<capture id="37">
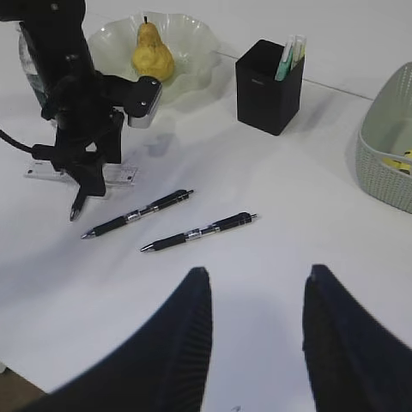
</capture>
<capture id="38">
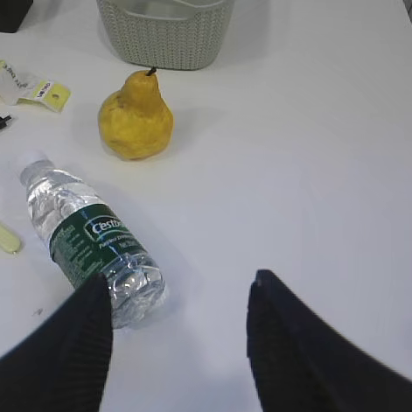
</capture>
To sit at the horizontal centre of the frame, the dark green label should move right.
